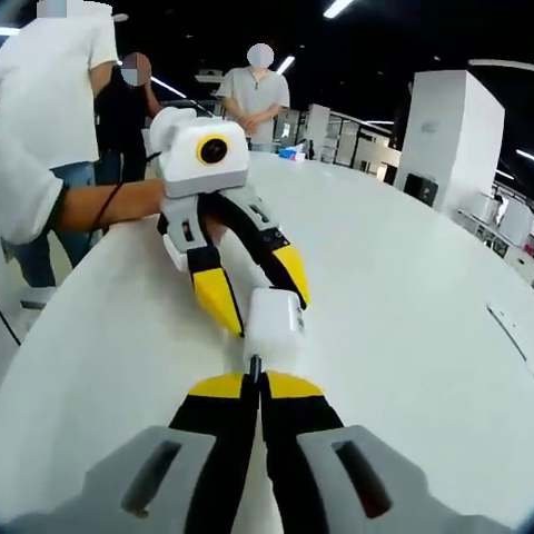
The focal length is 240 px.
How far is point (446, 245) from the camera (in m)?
0.466
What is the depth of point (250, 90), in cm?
128.0
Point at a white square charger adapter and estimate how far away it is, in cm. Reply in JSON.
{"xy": [276, 323], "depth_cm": 13.6}
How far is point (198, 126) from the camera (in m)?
0.145
